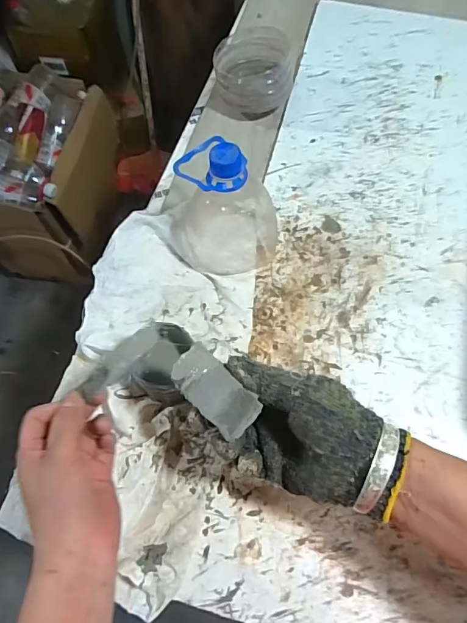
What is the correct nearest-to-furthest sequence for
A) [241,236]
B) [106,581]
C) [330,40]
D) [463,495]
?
[463,495] → [106,581] → [241,236] → [330,40]

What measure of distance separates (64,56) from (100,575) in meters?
1.39

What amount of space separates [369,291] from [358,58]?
15.11 inches

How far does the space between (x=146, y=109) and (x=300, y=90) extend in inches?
38.39

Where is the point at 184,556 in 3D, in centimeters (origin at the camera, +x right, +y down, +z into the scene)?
(-4.2, 20.7, 36.8)

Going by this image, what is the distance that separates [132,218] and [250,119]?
0.760ft

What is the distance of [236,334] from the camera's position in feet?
1.49

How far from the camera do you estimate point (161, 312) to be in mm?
476

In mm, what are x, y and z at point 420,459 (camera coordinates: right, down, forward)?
(119, 94, 275)

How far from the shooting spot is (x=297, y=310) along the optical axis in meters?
0.48

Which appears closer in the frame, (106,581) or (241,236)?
(106,581)

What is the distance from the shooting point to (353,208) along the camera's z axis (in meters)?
0.53

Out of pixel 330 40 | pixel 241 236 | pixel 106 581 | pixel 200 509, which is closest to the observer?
pixel 106 581

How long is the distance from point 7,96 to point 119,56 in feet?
1.42

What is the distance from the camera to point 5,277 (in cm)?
155.6

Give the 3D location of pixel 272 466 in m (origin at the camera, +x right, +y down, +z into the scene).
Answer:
(0.029, 0.115, 0.322)

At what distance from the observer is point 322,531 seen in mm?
388

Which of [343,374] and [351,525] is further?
[343,374]

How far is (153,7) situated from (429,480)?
1.60 m

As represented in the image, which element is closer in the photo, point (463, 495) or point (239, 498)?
point (463, 495)

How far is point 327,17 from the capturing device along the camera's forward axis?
66.9cm

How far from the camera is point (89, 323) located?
1.588 feet

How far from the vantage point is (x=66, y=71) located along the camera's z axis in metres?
1.27
